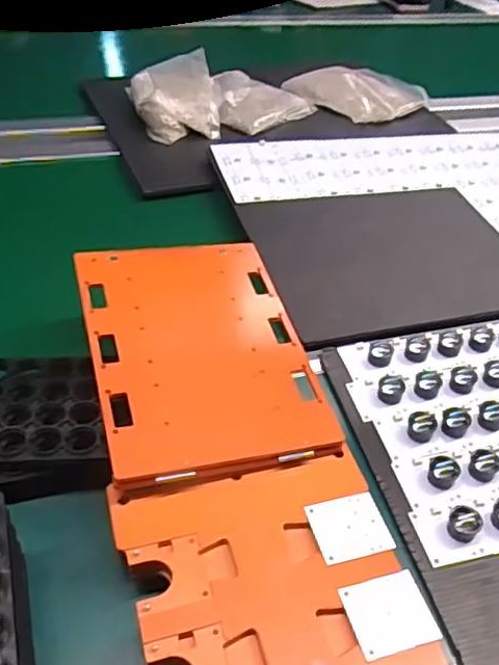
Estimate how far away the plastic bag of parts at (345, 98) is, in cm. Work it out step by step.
Edge pixels: (281, 87), (428, 102)
Physical size: about 23.0 cm
Apparent size = sqrt((428 - 281)^2 + (102 - 87)^2) = 148 px
Focal length: about 640 px
Distance from the camera = focal length * physical size / apparent size = 640 * 23.0 / 148 = 99.5 cm
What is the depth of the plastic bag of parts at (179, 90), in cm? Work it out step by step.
Edge pixels: (188, 52), (214, 140)
Physical size: about 12.8 cm
Apparent size = sqrt((214 - 188)^2 + (140 - 52)^2) = 92 px
Distance from the camera = focal length * physical size / apparent size = 640 * 12.8 / 92 = 89.0 cm
